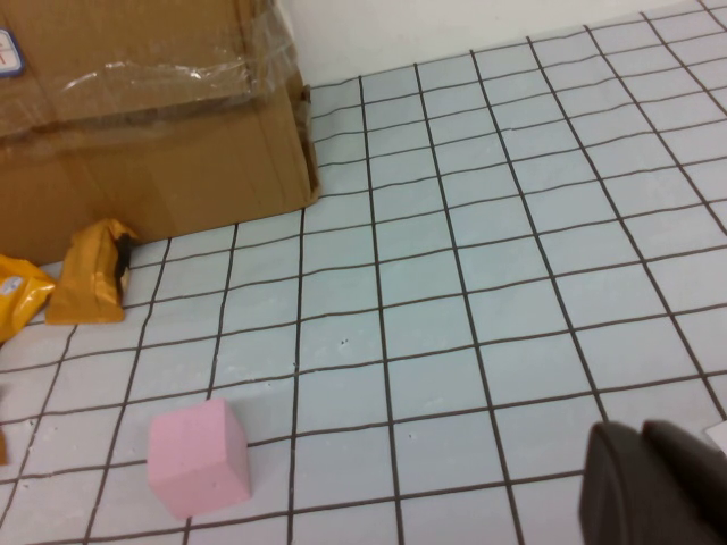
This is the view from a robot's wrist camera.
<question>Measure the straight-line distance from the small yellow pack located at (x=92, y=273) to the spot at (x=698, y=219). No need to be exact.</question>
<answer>38 cm</answer>
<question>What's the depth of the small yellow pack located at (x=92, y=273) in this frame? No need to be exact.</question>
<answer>43 cm</answer>
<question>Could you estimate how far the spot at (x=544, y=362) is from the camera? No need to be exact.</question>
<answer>38 cm</answer>
